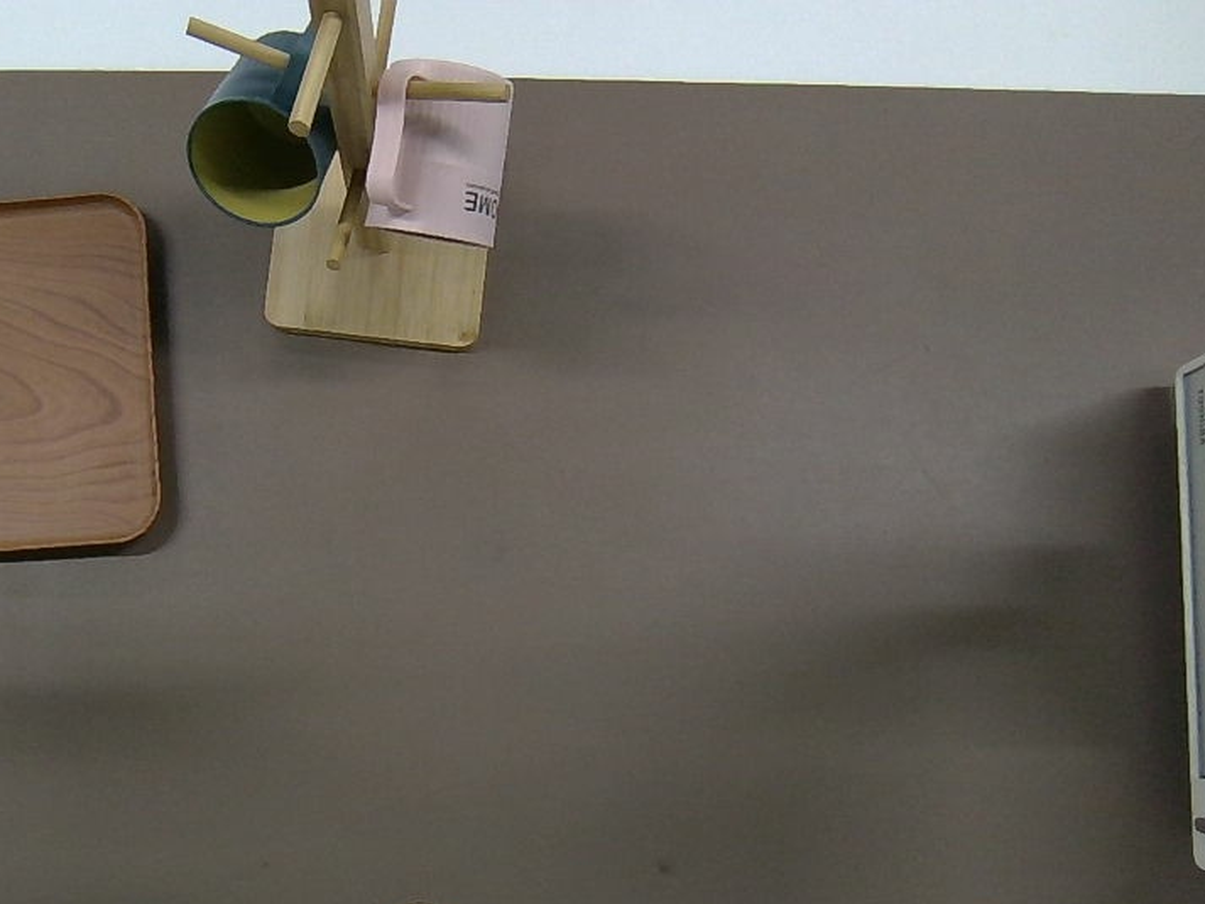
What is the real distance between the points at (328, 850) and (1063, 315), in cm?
68.7
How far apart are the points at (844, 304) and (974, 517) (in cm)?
18.8
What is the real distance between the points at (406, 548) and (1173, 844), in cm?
60.0
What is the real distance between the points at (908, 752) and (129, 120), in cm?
75.5
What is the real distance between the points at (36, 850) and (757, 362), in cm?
64.7
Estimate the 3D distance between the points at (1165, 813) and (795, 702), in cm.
28.2
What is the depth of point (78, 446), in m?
0.850
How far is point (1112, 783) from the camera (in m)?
0.842
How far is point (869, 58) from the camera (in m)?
0.889
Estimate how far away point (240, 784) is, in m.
0.840
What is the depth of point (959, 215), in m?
0.880
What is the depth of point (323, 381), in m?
0.870
